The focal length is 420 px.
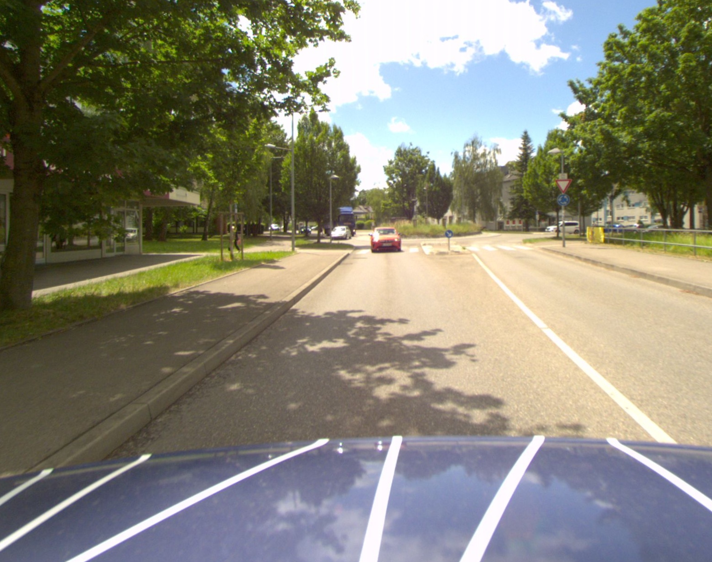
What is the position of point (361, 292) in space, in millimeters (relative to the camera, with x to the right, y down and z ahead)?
(200, 264, 10494)

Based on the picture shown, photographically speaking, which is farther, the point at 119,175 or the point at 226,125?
the point at 226,125

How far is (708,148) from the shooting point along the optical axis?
18.7 metres

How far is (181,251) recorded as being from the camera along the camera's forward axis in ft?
84.3

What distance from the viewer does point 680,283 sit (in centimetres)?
860

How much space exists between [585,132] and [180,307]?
23487 mm

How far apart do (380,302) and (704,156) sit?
69.3ft

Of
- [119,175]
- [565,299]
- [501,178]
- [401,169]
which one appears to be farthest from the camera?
[401,169]

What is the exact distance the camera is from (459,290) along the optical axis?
33.1ft

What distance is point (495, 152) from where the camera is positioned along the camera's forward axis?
68704mm

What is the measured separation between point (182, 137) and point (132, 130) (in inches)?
28.0

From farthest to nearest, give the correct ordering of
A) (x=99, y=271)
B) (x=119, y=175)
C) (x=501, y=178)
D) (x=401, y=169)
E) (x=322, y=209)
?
1. (x=401, y=169)
2. (x=501, y=178)
3. (x=322, y=209)
4. (x=99, y=271)
5. (x=119, y=175)

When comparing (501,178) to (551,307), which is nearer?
(551,307)

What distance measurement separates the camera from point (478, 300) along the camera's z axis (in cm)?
887

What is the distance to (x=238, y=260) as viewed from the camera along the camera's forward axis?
58.2ft

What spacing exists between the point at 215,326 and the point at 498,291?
628 cm

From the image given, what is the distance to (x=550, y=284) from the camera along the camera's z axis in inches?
408

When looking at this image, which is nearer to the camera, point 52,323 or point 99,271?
point 52,323

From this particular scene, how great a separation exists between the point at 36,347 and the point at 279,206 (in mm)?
40849

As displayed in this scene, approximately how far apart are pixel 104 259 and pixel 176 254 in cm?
463

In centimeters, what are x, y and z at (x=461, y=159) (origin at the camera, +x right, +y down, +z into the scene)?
(1845, -2101, 6913)

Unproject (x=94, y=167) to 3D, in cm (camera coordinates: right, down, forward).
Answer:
(-296, -132, 501)

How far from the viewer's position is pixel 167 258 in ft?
69.8
